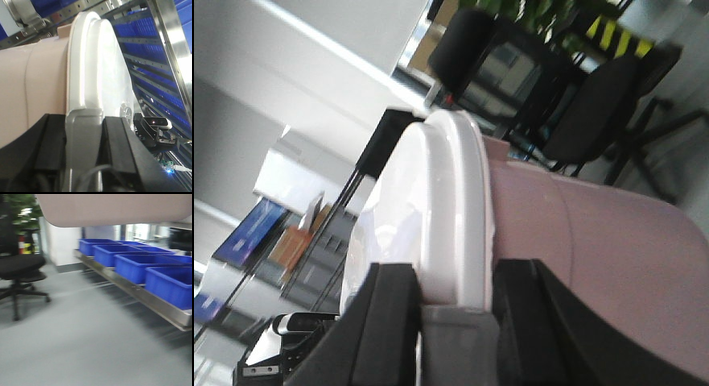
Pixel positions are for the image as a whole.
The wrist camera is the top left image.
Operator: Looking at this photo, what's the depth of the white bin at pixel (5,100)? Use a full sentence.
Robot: The range from the camera to the white bin at pixel (5,100) is 5.3 inches.
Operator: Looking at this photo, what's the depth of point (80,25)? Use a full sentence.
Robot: The range from the camera to point (80,25) is 4.7 inches.
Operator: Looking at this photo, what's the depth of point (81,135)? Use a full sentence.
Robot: The range from the camera to point (81,135) is 3.9 inches.
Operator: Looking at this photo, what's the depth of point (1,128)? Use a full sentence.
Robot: The range from the camera to point (1,128) is 5.4 inches.
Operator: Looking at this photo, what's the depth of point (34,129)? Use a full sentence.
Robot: The range from the camera to point (34,129) is 3.4 inches.
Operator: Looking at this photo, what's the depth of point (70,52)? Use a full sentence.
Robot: The range from the camera to point (70,52) is 4.5 inches.
